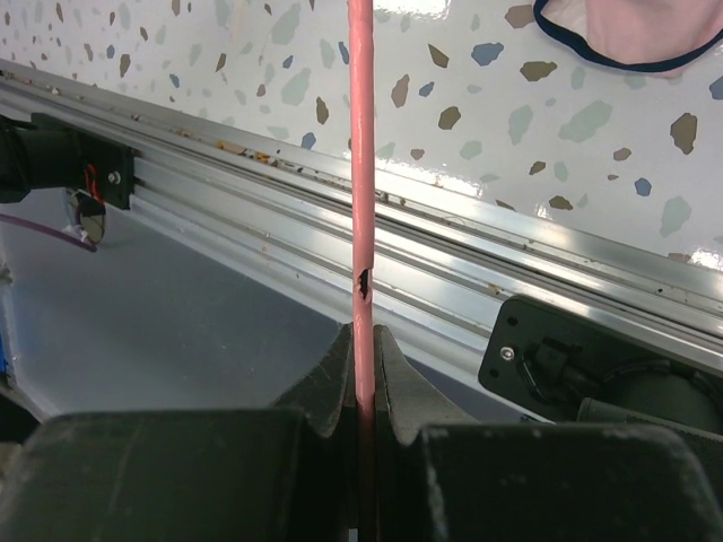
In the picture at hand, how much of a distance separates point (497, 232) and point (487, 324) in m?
0.063

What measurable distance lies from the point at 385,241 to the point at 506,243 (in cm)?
8.7

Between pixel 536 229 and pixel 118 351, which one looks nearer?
pixel 536 229

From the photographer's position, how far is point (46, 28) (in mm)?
501

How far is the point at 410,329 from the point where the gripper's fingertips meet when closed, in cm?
18.9

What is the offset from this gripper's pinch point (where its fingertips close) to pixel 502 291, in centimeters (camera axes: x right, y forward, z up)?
(8.8, 14.3, 0.9)

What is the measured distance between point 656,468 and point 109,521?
3.7 centimetres

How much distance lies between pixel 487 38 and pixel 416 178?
0.094 metres

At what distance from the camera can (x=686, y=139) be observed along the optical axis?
0.221 metres

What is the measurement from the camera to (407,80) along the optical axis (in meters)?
0.291

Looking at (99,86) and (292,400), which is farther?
(99,86)

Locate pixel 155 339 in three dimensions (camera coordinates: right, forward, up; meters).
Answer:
(-0.258, 0.530, -0.074)

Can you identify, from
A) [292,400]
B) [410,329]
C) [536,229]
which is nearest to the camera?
[292,400]

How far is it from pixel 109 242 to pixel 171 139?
0.181 m

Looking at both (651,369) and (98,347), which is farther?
(98,347)

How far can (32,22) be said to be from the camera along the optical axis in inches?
20.24

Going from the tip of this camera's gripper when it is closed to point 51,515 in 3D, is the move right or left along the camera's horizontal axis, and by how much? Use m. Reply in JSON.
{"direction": "left", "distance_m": 0.020}

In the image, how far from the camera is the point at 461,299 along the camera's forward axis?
1.013 ft

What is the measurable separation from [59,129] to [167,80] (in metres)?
0.182

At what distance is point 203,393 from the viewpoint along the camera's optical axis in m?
0.502

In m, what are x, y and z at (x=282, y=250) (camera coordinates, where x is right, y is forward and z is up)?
(-0.076, 0.386, 0.024)

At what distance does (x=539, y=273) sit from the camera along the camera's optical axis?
281mm

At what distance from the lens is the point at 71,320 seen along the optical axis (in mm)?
641

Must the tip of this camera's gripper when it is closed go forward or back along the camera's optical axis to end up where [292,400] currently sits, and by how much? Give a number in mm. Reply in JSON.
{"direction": "back", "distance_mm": 69}

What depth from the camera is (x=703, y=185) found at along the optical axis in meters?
0.222

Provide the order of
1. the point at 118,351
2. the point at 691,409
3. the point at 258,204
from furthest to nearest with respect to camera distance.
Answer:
the point at 118,351
the point at 258,204
the point at 691,409

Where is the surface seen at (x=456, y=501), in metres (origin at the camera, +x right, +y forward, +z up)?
(0.006, 0.029, -0.015)
